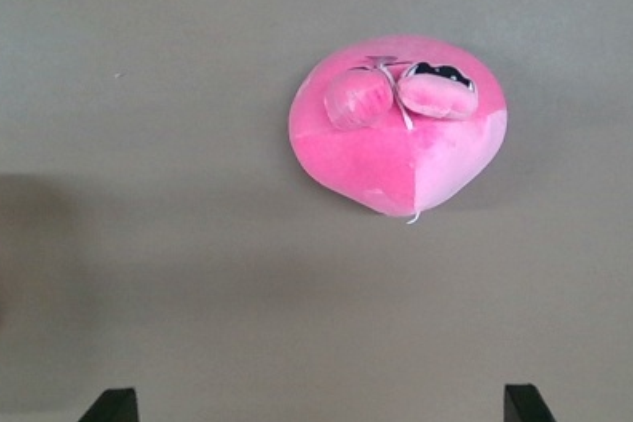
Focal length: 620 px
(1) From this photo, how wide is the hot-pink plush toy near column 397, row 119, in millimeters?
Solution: 165 mm
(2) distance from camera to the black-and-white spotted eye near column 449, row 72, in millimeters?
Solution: 447 mm
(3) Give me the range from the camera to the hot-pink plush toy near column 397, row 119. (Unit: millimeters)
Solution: 453 mm
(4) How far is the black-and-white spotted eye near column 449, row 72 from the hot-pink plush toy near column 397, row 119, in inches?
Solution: 2.0 in
